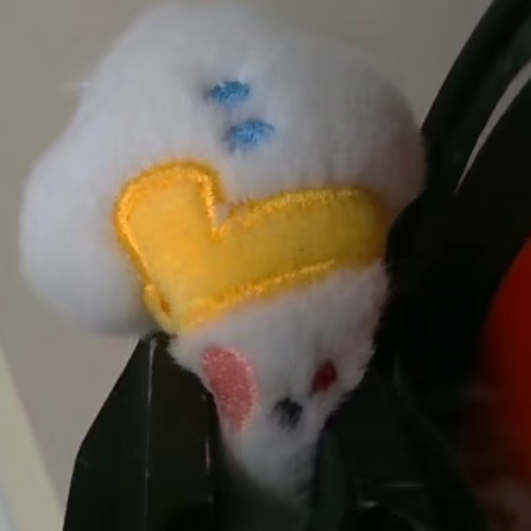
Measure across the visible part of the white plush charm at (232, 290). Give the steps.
Actual span ≈ 4.3 cm
Edge pixels: (23, 205), (371, 346)
Span in pixels = √((371 − 23)² + (346 − 205)²) = 375 px
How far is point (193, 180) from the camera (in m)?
0.070
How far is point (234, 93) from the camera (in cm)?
7.2
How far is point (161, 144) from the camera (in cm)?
7.2
